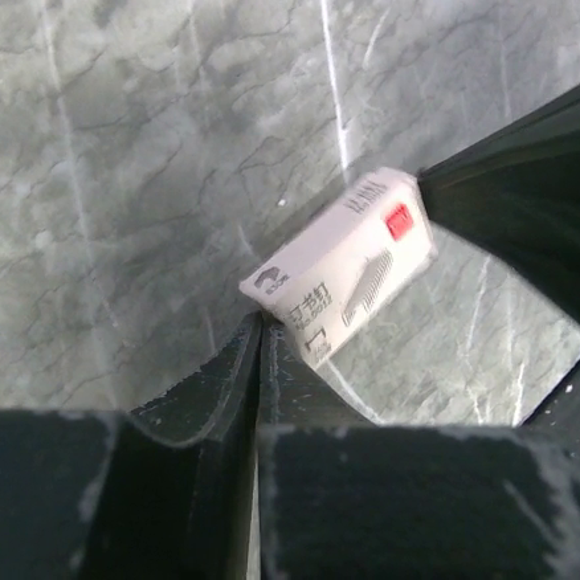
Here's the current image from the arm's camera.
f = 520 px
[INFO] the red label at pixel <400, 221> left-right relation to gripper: right
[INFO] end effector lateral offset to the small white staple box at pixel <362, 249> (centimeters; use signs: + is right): 3
